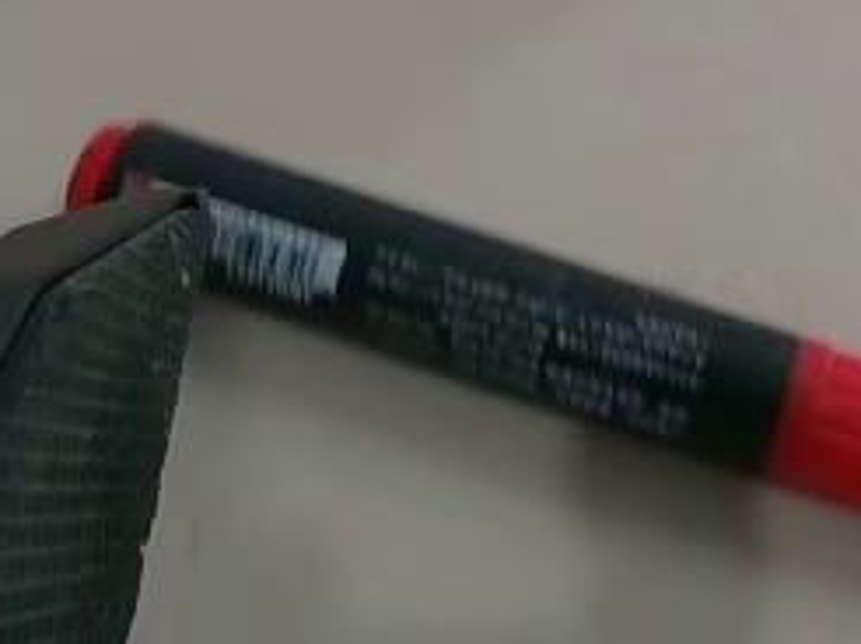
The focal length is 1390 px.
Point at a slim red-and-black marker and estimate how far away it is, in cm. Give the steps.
Location: (719, 390)
Opposite edges: (539, 404), (583, 271)
Apparent size = √((583 - 539)² + (404 - 271)²) = 140 px
True size ≈ 1.6 cm
Depth = focal length · true size / apparent size = 1390 · 1.6 / 140 = 15.9 cm
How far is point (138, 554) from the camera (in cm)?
8.6
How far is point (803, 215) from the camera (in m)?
0.18
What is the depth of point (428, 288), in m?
0.16
